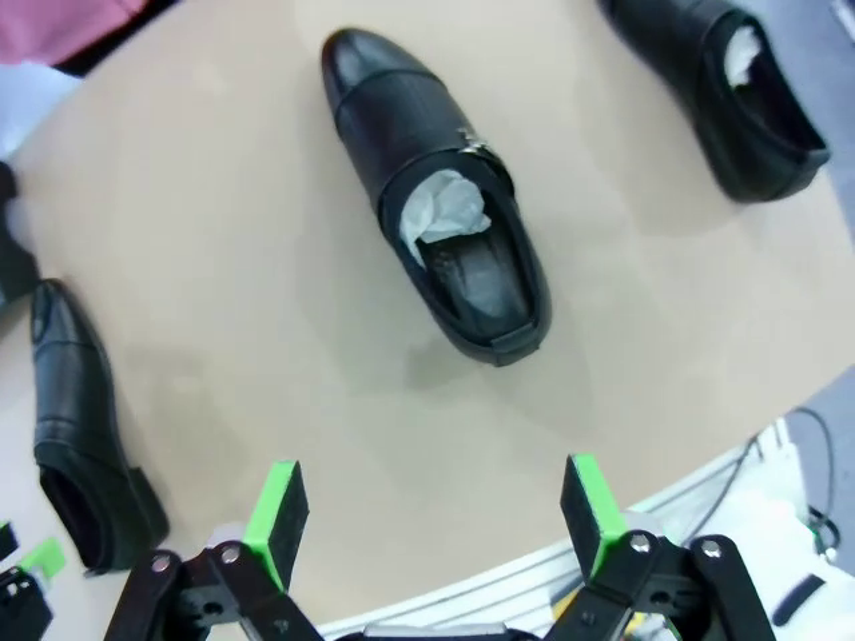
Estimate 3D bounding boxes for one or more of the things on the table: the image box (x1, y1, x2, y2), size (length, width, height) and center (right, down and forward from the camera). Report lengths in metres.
- black leather shoe: [322, 28, 550, 366], [0.259, 0.077, 0.098], [-0.003, -0.099, 0.300] m
- black leather shoe: [31, 280, 168, 573], [0.255, 0.065, 0.091], [-0.305, 0.084, 0.337] m

